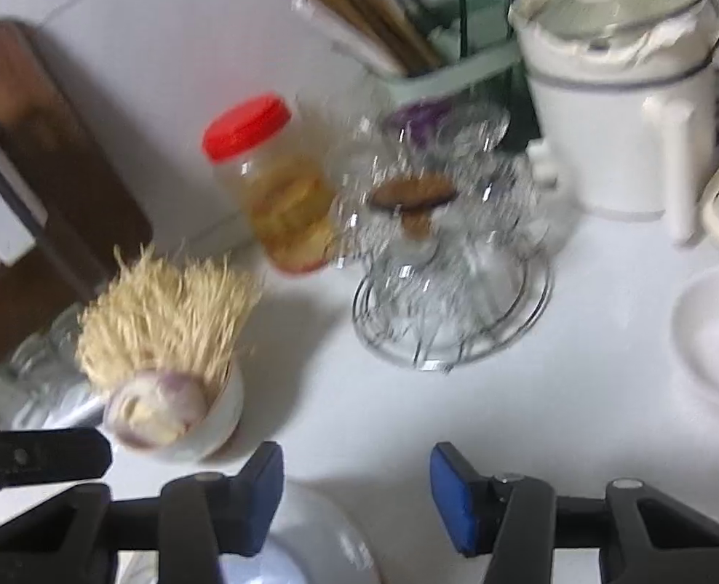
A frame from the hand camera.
Measured from the camera, is point (368, 361) farther than point (233, 118)? Nope
Measured from the camera, is point (533, 432) farther than point (114, 185)? Nope
Measured from the camera, is point (65, 529) farther than point (435, 22)? Nope
